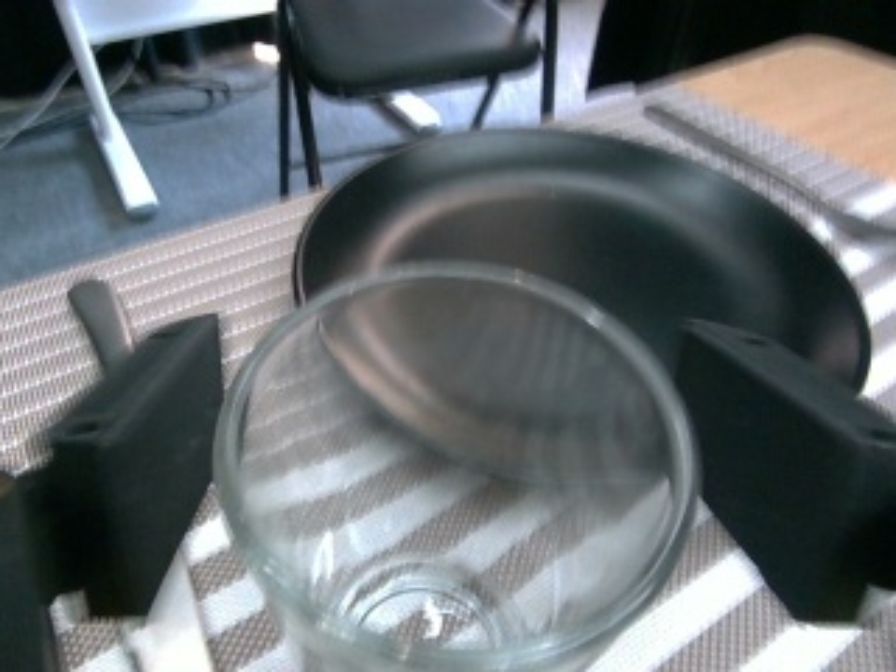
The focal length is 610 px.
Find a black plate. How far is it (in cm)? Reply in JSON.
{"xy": [583, 208], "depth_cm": 28.7}
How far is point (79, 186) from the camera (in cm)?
144.9
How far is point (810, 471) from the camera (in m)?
0.07
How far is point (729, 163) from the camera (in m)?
0.34
